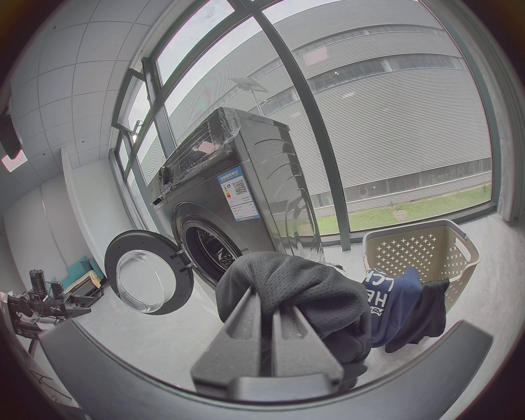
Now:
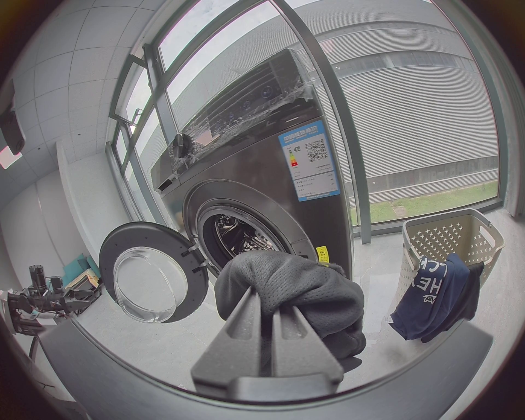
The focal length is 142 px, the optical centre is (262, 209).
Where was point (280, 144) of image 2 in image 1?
[219, 182]
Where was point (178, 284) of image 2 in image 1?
[168, 281]
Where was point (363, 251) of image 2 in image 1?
[341, 259]
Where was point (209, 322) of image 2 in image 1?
[198, 318]
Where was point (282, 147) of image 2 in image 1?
[220, 184]
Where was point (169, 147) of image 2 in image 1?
[158, 173]
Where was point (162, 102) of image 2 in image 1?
[160, 116]
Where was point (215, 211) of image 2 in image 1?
[191, 224]
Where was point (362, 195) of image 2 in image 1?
[339, 205]
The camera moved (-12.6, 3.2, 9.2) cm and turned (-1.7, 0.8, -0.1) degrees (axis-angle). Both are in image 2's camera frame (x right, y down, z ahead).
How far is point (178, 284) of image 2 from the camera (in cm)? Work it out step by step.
Same point in image 1: (168, 281)
Lens distortion: too large to triangulate
Estimated depth ≈ 44.9 cm
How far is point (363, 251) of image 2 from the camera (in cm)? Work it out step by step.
Same point in image 1: (341, 259)
Lens distortion: too large to triangulate
Estimated depth ≈ 77.9 cm
